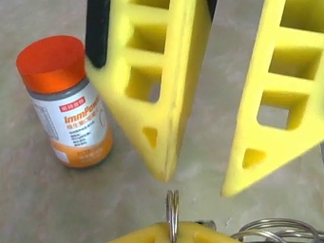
forward reach from the fingertips to the orange cap located at (51, 65): 17.6 centimeters.
the orange cap located at (51, 65) left/right of gripper: Left.
